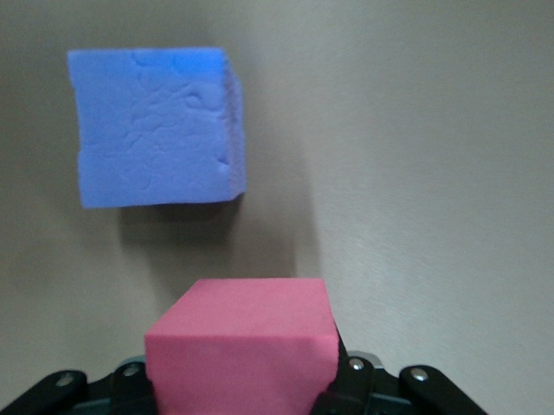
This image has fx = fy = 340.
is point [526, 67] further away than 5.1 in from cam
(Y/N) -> Y
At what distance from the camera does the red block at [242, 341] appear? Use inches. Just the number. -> 4.0
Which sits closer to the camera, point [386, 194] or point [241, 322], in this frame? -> point [241, 322]
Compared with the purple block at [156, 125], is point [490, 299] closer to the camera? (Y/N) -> N
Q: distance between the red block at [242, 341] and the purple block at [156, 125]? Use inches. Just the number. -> 3.4
